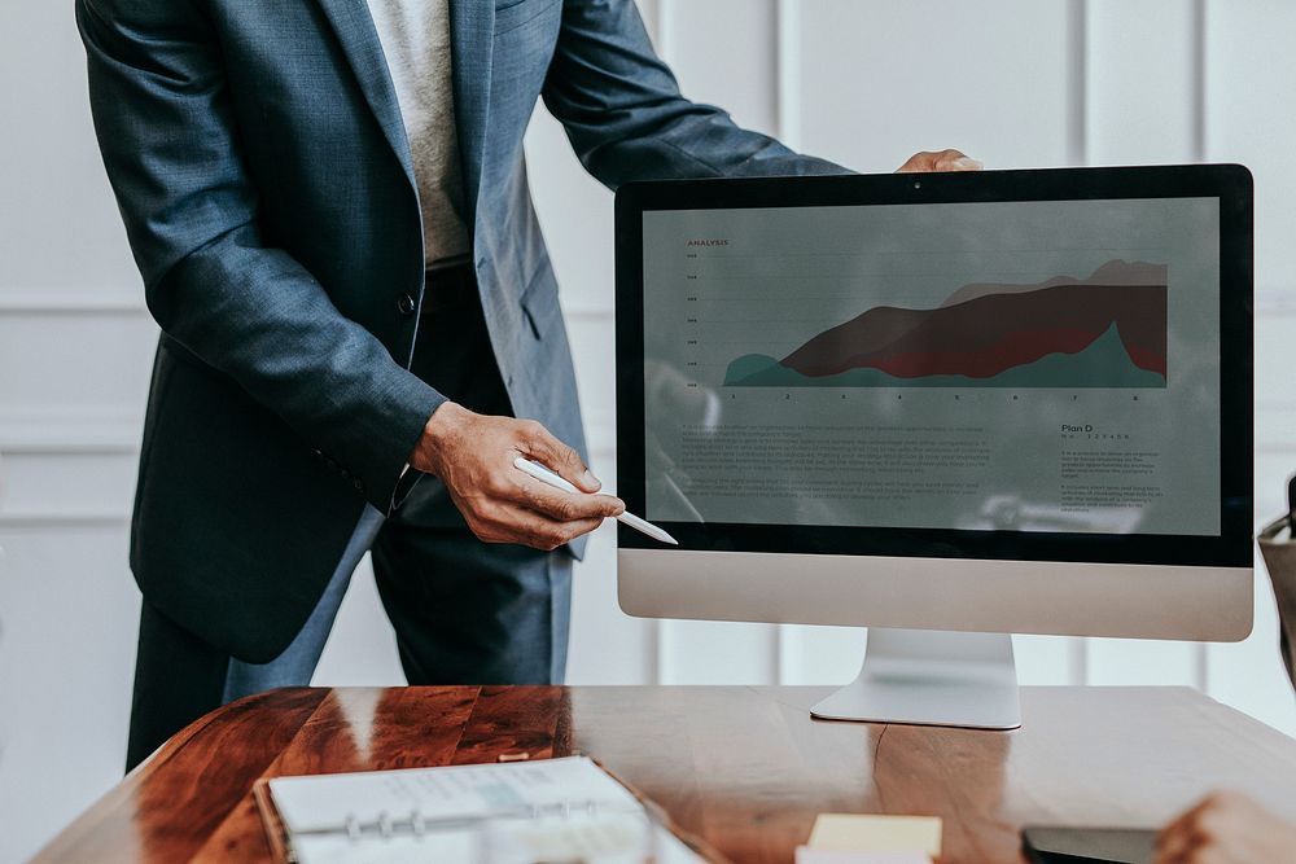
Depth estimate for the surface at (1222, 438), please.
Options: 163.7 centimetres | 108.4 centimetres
163.7 centimetres
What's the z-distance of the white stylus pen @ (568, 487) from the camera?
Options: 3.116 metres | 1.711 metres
1.711 metres
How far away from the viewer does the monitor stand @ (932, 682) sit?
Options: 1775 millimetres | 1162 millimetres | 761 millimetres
1775 millimetres
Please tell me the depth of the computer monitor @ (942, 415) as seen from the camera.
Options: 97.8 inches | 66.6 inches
66.6 inches
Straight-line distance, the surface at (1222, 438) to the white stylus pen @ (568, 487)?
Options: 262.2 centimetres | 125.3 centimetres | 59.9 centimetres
59.9 centimetres
